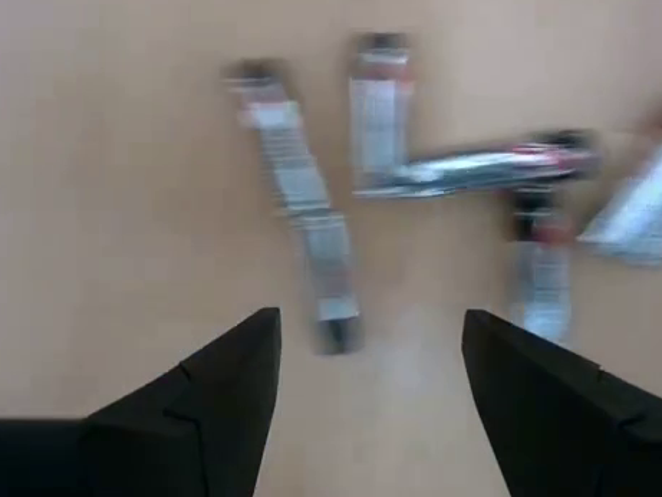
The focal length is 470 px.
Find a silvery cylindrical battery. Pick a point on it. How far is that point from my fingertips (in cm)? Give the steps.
Where the fingertips would meet: pixel (376, 322), depth: about 10.9 cm
Silvery cylindrical battery: pixel (381, 81), depth: about 12.7 cm
Ahead = object depth - fingertip depth = 12.7 - 10.9 = 1.8 cm
Right of the fingertips: about 0.3 cm
Down from the fingertips: about -6.3 cm
Total distance = sqrt(ahead^2 + right^2 + down^2) = sqrt(1.8^2 + 0.3^2 + (-6.3)^2) = 6.6 cm
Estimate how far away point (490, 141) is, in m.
0.131
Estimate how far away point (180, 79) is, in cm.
12.9
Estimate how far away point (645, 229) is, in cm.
12.4
